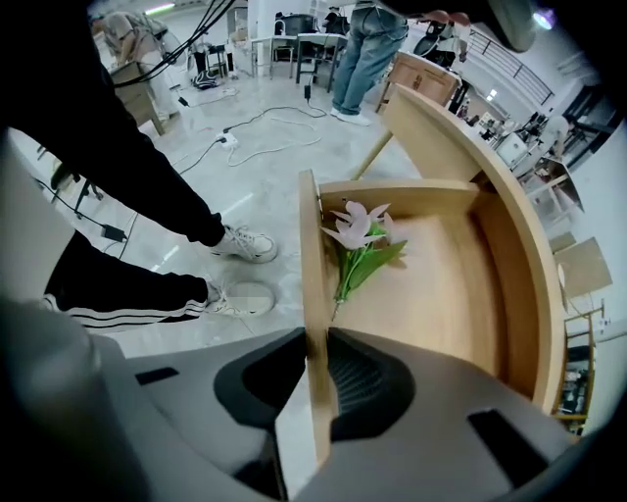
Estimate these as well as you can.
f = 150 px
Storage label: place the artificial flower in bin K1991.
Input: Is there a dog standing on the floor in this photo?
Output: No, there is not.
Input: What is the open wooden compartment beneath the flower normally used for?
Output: It is a drawer, which is normally used for storing items.
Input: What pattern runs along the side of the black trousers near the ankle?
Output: Stripes
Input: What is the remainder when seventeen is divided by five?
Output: The remainder is two.
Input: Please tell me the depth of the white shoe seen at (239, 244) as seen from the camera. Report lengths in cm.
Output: ~40.2 centimetres
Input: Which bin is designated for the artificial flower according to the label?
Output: Bin K1991
